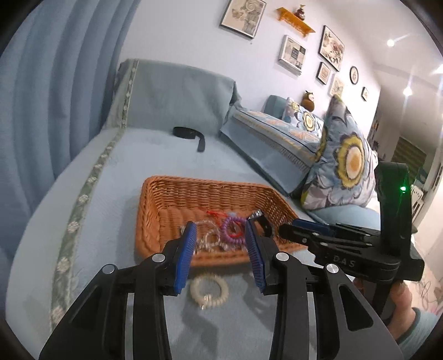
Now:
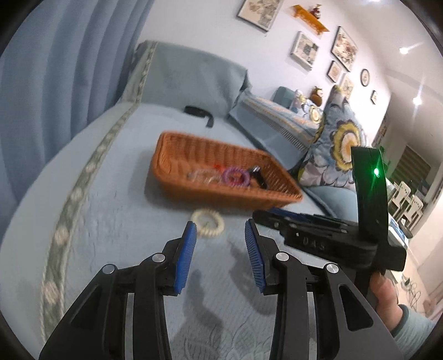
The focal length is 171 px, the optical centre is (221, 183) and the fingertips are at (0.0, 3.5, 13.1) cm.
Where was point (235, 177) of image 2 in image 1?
[235, 228]
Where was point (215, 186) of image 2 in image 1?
[215, 255]
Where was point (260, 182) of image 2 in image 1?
[264, 224]
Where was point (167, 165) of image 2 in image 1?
[155, 226]
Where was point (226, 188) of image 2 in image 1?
[228, 257]
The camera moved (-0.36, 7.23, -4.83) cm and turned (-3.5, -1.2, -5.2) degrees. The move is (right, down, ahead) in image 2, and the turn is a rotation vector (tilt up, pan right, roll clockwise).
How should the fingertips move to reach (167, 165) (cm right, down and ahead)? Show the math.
In image 1: (155, 226)
Lens distortion: too large to triangulate
Depth: about 31.8 cm
Right of the camera: about -10.4 cm
Down from the camera: about -3.5 cm
From the fingertips = (right, down, depth) - fingertips = (-10.4, -3.5, 31.8) - (0.0, 3.5, 13.1) = (-10.4, -7.0, 18.7) cm
Would the fingertips close on that exact spot? no
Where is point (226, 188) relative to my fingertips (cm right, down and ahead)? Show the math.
In image 1: (228, 257)
Lens distortion: too large to triangulate
Depth: about 25.3 cm
Right of the camera = (x - centre x) * depth / focal length = (226 - 221) * 25.3 / 171 = 0.7 cm
Down from the camera = (y - centre y) * depth / focal length = (188 - 183) * 25.3 / 171 = 0.7 cm
From the fingertips = (right, down, depth) - fingertips = (0.7, 0.7, 25.3) - (0.0, 3.5, 13.1) = (0.7, -2.8, 12.2) cm
Would the fingertips close on that exact spot? no
